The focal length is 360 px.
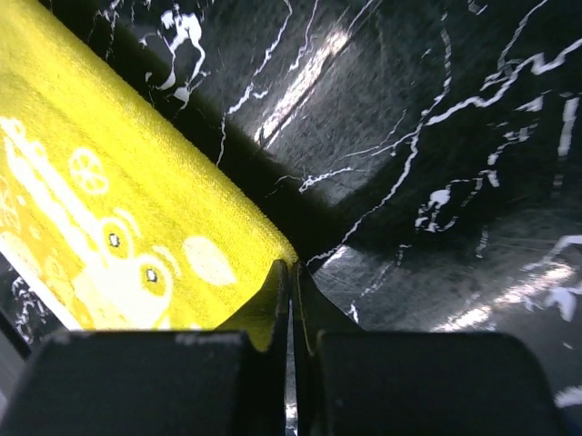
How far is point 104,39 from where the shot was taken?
0.190 m

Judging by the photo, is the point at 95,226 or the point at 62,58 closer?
the point at 62,58

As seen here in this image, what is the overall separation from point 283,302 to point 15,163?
234 millimetres

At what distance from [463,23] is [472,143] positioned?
0.129 ft

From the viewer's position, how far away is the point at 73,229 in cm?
23.0

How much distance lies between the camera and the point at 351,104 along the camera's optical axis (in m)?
0.141

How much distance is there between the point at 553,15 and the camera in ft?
0.346

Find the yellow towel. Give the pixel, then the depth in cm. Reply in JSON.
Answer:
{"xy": [119, 209], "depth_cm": 20.4}

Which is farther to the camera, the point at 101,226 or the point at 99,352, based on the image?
the point at 101,226

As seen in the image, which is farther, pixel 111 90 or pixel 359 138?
pixel 111 90

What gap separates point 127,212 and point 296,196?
0.335 feet

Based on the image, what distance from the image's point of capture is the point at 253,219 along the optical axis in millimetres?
154

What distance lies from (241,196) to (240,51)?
0.064 meters

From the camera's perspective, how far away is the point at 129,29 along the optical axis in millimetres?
179

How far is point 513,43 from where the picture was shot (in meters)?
0.112

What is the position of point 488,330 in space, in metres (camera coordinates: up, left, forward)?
(-0.046, -0.082, 0.149)

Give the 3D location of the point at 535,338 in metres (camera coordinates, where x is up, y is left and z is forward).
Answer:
(-0.045, -0.094, 0.137)

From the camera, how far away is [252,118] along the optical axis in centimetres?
16.3
